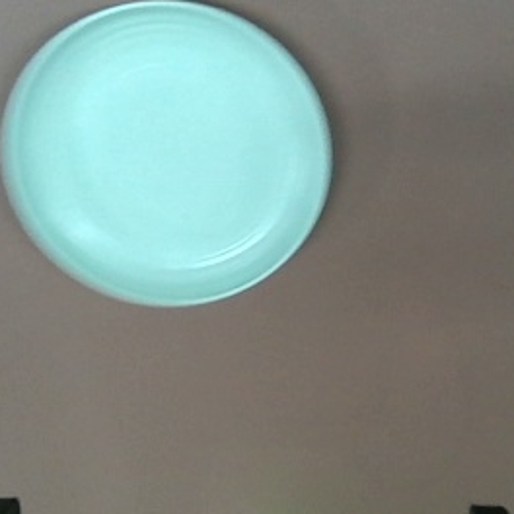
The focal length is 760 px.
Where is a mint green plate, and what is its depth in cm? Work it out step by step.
Pixel: (168, 143)
Endpoints: (2, 152), (330, 152)
Apparent span = 330 - 2 = 328 px
Actual span: about 20.1 cm
Depth = focal length * actual span / apparent span = 760 * 20.1 / 328 = 46.6 cm
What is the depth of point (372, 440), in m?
0.61
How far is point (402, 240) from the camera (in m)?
0.54
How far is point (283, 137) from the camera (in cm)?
48.8
